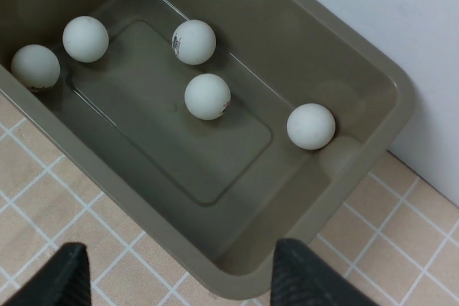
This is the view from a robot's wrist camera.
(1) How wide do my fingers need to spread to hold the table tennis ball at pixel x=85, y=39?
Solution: about 1.6 inches
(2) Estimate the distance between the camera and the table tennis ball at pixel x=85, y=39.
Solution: about 17.7 inches
